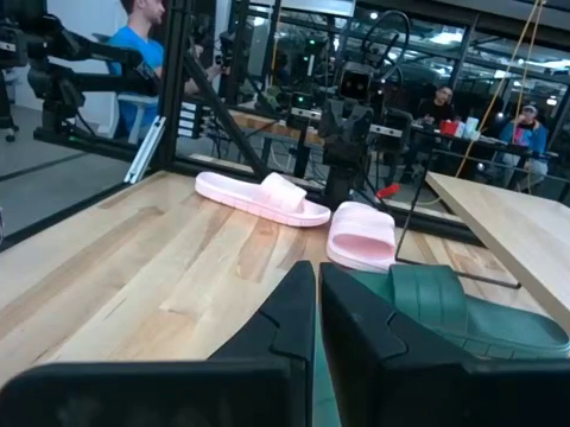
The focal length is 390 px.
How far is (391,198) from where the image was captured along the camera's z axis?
86.0 cm

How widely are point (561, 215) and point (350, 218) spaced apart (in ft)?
0.892

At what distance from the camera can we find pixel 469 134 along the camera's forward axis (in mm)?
4101

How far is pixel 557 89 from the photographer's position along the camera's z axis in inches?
164.96

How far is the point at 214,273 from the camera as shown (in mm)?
462

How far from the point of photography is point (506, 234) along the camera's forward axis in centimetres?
34.9

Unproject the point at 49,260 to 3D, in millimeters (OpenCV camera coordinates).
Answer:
(-253, 50, 415)

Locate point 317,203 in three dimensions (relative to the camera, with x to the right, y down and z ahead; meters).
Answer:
(0.066, -0.021, 0.775)

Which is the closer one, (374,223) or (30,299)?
(30,299)

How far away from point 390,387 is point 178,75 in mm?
771

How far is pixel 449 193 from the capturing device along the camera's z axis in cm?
44.9

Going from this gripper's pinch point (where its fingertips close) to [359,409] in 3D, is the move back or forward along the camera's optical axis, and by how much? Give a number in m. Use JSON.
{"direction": "back", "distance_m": 0.036}

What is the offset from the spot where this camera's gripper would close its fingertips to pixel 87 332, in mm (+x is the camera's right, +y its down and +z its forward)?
(-180, 84, 221)

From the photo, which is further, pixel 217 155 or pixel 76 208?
pixel 217 155

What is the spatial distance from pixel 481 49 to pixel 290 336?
4.905 metres

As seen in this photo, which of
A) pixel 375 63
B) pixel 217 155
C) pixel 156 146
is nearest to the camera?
pixel 375 63

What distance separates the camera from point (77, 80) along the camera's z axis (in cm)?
78.9

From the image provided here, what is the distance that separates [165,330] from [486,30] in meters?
4.819

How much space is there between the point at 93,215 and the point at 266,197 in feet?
0.889

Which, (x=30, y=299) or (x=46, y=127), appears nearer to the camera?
(x=30, y=299)

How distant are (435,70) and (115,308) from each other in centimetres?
456.1

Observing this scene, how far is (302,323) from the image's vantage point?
0.070 m

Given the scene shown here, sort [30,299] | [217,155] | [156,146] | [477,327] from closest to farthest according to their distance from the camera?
[30,299] < [477,327] < [156,146] < [217,155]

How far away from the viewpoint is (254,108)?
2.095 m

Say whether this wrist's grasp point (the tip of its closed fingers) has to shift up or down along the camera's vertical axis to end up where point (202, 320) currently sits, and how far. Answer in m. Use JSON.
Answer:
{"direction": "down", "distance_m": 0.086}

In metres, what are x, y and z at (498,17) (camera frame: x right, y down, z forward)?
(2.264, -2.086, 4.016)

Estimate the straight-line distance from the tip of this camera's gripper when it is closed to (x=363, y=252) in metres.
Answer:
0.484
